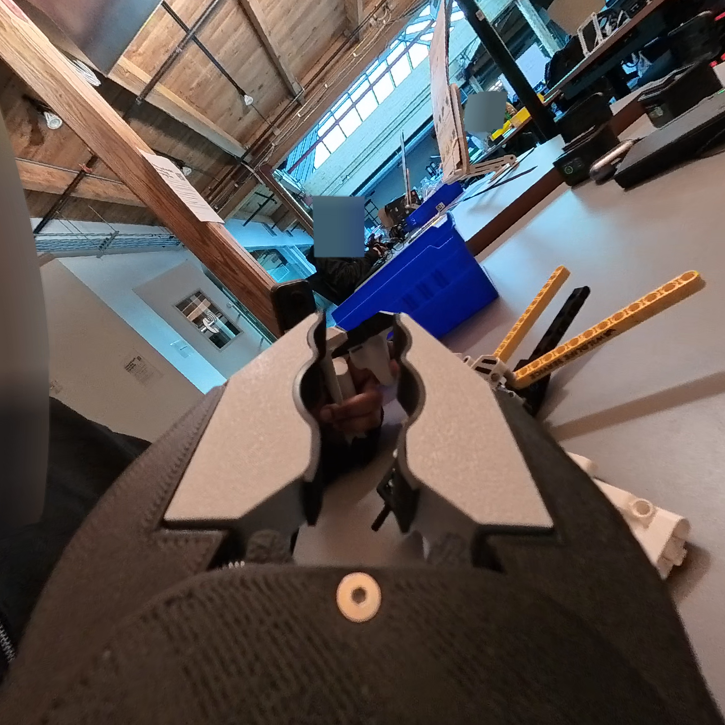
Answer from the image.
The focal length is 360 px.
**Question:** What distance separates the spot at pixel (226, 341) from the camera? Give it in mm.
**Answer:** Roughly 4836 millimeters.

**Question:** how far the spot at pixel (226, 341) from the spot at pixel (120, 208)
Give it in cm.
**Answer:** Roughly 207.3 centimeters.

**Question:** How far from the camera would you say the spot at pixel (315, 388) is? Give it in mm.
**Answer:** Roughly 108 millimeters.

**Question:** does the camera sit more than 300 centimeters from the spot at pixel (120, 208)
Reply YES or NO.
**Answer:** YES.

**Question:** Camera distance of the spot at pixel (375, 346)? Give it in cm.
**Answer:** Roughly 31.2 centimeters.

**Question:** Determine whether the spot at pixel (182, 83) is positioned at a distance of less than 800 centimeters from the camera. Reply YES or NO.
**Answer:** YES.

